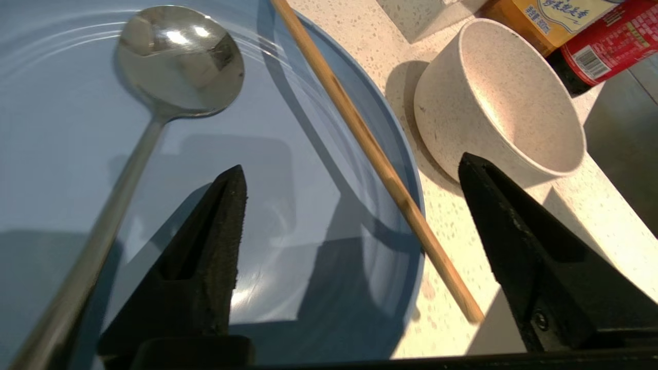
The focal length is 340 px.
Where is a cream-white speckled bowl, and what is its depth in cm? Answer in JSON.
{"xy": [471, 98], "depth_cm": 17.3}
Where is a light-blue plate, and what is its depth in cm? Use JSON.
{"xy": [330, 266], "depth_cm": 15.5}
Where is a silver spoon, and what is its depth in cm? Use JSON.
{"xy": [181, 63], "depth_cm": 14.7}
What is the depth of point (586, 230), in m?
0.292
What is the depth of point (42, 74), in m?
0.128
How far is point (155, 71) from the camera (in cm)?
14.1
